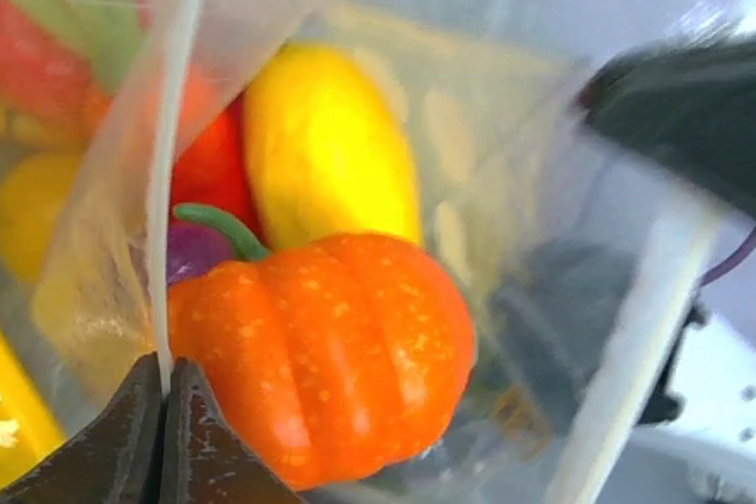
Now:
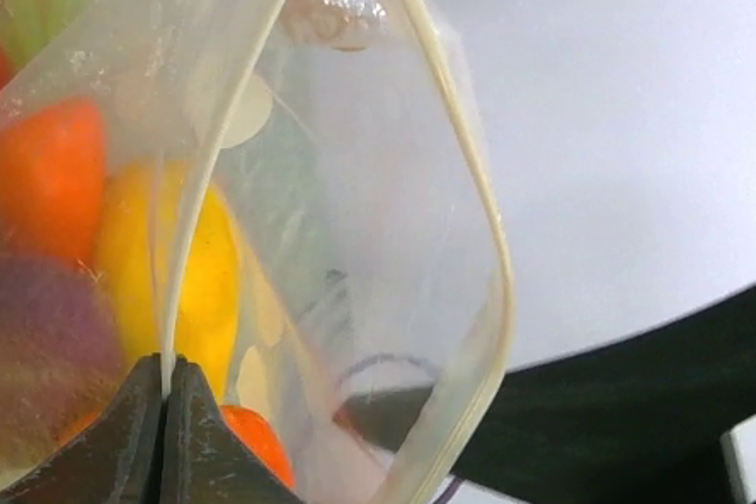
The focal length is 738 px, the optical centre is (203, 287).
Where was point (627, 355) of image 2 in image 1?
moved
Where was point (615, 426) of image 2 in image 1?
moved
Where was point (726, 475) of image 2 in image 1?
moved
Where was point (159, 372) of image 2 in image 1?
on the gripper
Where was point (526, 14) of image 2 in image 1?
out of view
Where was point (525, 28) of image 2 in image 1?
out of view
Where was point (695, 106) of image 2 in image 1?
out of view
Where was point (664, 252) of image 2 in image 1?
out of view
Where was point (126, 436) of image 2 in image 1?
on the gripper
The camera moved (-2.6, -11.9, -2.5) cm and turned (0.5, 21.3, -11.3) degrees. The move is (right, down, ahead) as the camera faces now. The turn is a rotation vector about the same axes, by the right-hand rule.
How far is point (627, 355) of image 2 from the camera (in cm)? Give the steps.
Match in image 1: it moved, so can't triangulate
Depth by eye ≈ 17.1 cm
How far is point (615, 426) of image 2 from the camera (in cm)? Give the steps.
Match in image 1: it moved, so can't triangulate
Depth by eye ≈ 17.3 cm
